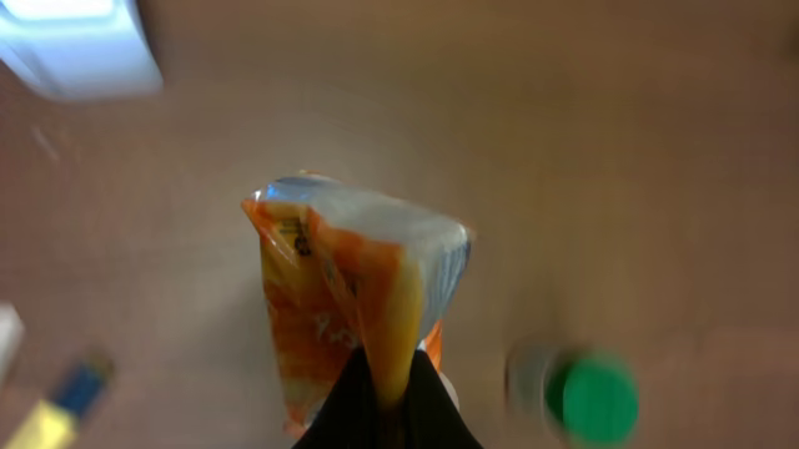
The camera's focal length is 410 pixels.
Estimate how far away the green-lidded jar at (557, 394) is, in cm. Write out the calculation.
Physical span ≈ 10.1 cm
Edges: (506, 389), (636, 404)
Span in pixels = sqrt((636 - 506)^2 + (404 - 389)^2) = 131 px
Distance from the camera = focal length * physical span / span in pixels = 410 * 10.1 / 131 = 31.6 cm
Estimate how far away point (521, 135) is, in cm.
39.0
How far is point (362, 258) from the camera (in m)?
0.077
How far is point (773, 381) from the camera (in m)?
0.427
